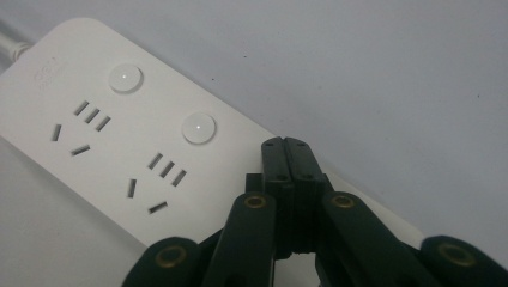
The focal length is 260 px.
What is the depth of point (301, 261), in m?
0.09
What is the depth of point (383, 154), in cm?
14.6
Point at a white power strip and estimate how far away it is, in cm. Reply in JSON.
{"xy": [150, 147], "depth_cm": 10.9}
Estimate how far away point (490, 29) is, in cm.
17.0
